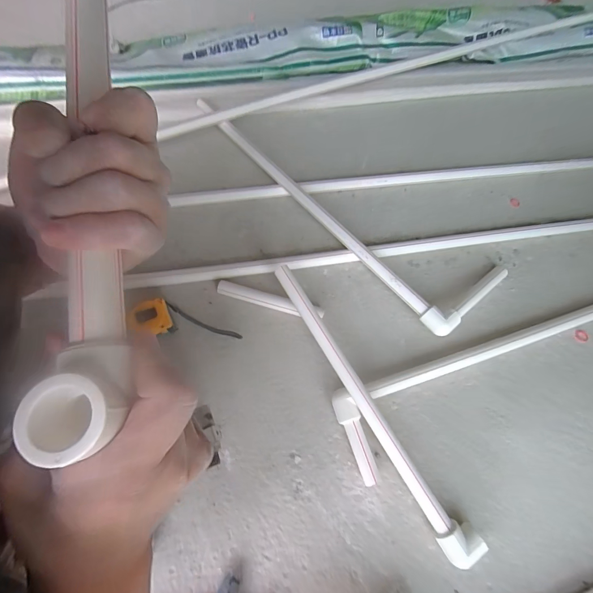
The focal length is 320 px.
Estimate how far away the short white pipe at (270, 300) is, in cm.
57.6
